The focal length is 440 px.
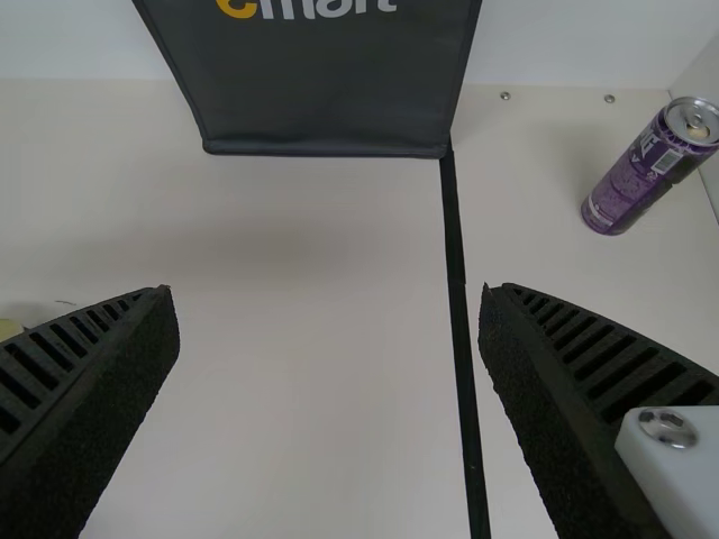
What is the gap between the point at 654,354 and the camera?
80 mm

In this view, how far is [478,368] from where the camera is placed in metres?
0.432

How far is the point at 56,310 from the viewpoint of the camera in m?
0.448

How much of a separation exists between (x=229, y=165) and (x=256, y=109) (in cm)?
8.5

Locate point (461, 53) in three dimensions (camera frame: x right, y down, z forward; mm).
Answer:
(94, -202, 410)

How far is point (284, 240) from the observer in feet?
1.592

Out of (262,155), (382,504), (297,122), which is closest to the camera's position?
(382,504)

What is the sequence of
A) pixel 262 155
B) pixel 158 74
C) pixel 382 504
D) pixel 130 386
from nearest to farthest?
1. pixel 130 386
2. pixel 382 504
3. pixel 262 155
4. pixel 158 74

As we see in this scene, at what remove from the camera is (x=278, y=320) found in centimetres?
44.8

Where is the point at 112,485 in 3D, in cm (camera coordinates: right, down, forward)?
(-21.6, 18.9, 38.1)

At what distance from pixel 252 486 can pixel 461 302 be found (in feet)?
0.868

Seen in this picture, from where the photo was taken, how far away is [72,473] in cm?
7.0

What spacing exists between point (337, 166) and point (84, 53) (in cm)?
34.8

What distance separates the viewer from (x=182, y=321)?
0.445m

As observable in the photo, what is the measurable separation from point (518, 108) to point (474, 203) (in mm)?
165

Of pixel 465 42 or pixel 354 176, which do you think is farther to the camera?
pixel 354 176

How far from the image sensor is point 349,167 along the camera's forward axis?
527 millimetres

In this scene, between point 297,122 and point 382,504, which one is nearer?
point 382,504

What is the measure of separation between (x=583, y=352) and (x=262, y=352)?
382mm

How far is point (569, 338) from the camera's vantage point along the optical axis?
0.293 feet

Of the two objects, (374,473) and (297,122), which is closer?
(374,473)

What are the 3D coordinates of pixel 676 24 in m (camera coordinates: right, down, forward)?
(0.366, -0.284, 0.506)

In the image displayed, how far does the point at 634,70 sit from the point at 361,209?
0.405m
